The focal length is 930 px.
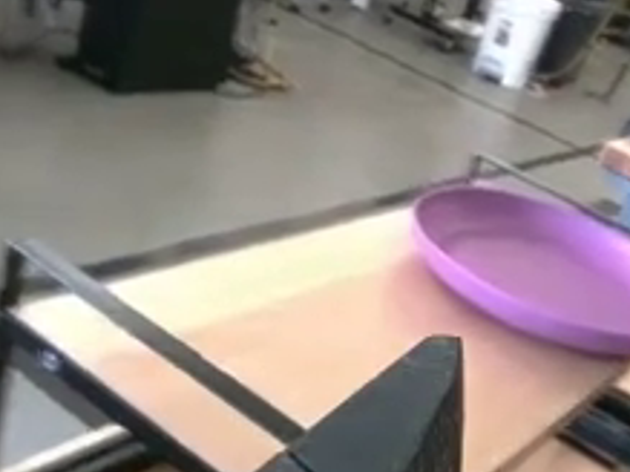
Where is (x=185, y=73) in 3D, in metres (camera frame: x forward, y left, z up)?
(4.103, 0.520, 0.686)

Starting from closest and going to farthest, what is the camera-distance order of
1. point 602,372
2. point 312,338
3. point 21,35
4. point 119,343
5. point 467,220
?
1. point 119,343
2. point 312,338
3. point 602,372
4. point 467,220
5. point 21,35

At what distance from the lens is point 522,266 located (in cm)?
62.0

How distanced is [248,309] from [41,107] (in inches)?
128.92

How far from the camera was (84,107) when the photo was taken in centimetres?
369.7

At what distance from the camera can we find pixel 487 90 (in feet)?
17.134

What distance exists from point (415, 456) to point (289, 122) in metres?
4.211

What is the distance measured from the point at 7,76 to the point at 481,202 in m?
3.422

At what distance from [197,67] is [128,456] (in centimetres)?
368.7

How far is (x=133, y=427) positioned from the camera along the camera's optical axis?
0.389m

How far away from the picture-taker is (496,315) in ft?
1.680

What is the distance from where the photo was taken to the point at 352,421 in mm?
83

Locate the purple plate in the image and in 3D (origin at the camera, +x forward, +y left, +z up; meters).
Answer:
(553, 263), at (0.635, -0.167, -0.019)

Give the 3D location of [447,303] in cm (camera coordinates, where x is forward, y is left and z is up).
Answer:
(54.6, -7.9, -4.0)

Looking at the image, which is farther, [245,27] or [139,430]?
[245,27]

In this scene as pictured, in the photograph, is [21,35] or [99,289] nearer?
[99,289]

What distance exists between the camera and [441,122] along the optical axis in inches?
194.97

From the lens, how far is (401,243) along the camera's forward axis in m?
0.610
